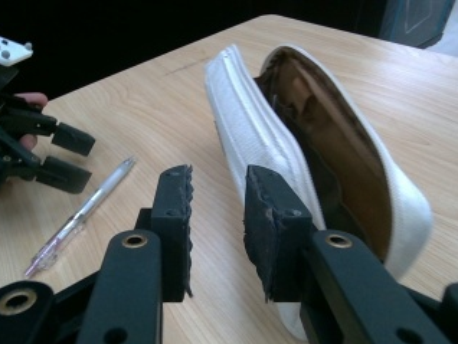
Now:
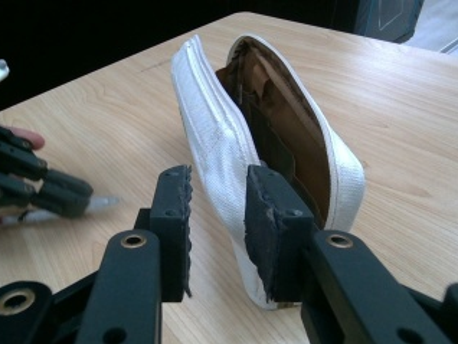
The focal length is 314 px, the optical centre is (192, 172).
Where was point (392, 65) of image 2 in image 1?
[432, 76]
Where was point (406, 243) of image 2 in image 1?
[456, 276]
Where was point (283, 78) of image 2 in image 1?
[329, 95]
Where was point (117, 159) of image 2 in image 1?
[142, 167]
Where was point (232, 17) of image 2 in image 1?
[258, 20]
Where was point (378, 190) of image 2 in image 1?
hidden
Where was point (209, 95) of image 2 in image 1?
[254, 114]
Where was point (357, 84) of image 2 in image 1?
[394, 95]
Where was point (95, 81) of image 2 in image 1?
[119, 83]
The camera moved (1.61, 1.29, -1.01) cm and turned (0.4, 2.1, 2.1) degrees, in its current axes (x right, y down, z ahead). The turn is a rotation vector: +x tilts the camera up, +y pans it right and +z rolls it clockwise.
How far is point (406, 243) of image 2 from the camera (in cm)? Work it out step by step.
In image 1: (456, 276)
Lens distortion: small
With the camera's turn undone = (456, 276) rotated by (-0.4, -2.1, -2.1) degrees = (441, 266)
Parallax in x = 441 - 406 = 35 px
Pixels from centre = 441 - 192 = 249 px
Depth = (focal length * move right - pixels from centre * move ahead) / parallax = (314 * 1.61 - 249 * (-1.01)) / 35 = (505.54 - (-251.49)) / 35 = 757.03 / 35 = 21.6 cm
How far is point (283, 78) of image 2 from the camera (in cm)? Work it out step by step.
In image 1: (329, 95)
Lens distortion: small
With the camera's turn undone = (329, 95) rotated by (-0.4, -2.1, -2.1) degrees = (312, 94)
Parallax in x = 312 - 283 = 29 px
Pixels from centre = 312 - 192 = 120 px
Depth = (focal length * move right - pixels from centre * move ahead) / parallax = (314 * 1.61 - 120 * (-1.01)) / 29 = (505.54 - (-121.2)) / 29 = 626.74 / 29 = 21.6 cm
